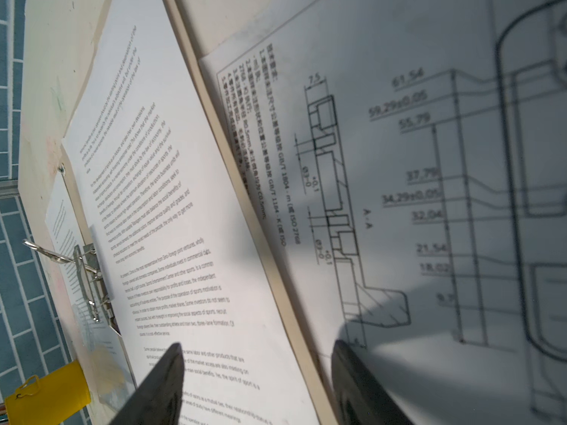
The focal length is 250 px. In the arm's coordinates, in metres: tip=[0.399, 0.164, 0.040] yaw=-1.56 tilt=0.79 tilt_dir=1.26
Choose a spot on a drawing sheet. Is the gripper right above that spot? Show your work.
Drawing sheet: pixel (410, 98)
Going straight down, the gripper lands at: (284, 325)
Error right in the picture ≈ 0.036 m
Error up in the picture ≈ 0.083 m
Picture right, in the arm's axes = (cos(yaw), sin(yaw)) = (cos(-1.56), sin(-1.56)) = (0.011, -1.000)
Picture up, in the arm's axes = (-sin(yaw), cos(yaw)) = (1.000, 0.011)
Move = error right × picture right + error up × picture up = 0.036 × (0.011, -1.000) + 0.083 × (1.000, 0.011) = (0.083, -0.035) m
New position = tip + move = (0.399, 0.164) + (0.083, -0.035) = (0.482, 0.129) m
Distance to move = √(0.083² + (-0.035)²) = 0.090 m
Lined up (within 0.02 m)? 0.090 ≥ 0.02, so no
